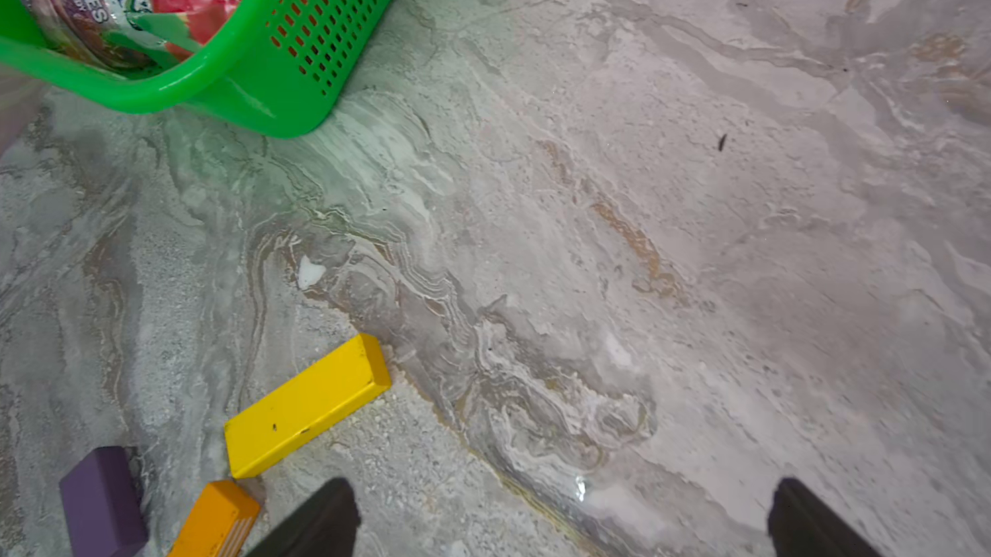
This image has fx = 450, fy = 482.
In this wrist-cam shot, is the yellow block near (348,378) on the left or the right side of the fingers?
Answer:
left
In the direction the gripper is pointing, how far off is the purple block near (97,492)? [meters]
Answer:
0.106 meters
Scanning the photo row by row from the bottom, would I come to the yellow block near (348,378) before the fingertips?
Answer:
no
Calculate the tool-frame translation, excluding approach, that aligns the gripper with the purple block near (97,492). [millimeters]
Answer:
261 millimeters left, 141 millimeters down
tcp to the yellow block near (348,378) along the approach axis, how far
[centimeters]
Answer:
12.1 centimeters
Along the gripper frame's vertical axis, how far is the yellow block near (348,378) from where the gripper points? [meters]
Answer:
0.075 meters down
